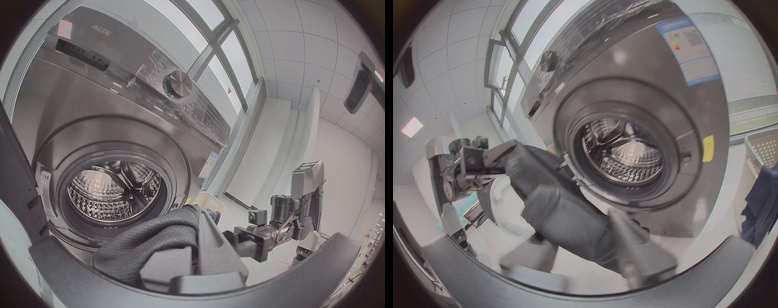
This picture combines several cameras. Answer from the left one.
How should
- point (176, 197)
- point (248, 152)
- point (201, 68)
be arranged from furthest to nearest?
1. point (248, 152)
2. point (201, 68)
3. point (176, 197)

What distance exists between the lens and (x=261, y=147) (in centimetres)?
207.1

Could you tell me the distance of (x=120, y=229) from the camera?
0.27 metres

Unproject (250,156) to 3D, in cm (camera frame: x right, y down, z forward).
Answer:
(131.3, 6.5, 218.6)

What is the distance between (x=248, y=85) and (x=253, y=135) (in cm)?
113.0

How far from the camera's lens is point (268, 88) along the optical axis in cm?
190.1

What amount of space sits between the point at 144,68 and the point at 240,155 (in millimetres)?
2194

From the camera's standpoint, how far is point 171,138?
0.784ft

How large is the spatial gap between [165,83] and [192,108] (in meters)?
0.09

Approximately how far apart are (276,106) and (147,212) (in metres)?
3.11

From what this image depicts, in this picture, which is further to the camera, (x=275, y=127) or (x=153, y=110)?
(x=275, y=127)

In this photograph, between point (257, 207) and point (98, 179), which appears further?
point (257, 207)

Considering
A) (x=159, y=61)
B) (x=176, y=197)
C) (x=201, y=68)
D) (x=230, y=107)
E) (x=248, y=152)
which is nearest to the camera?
(x=159, y=61)

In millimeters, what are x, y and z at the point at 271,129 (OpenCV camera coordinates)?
(1828, -549, 2000)

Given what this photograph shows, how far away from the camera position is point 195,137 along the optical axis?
0.933 feet

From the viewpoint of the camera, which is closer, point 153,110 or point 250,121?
point 153,110

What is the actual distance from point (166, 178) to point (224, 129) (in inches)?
10.11

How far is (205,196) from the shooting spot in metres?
0.97

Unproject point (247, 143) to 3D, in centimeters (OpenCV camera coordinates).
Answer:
(118.4, -21.4, 210.1)

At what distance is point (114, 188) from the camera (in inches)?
17.69

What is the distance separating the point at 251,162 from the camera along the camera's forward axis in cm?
214.6

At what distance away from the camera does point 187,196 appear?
14.73 inches

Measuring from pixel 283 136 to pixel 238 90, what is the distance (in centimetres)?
148.1
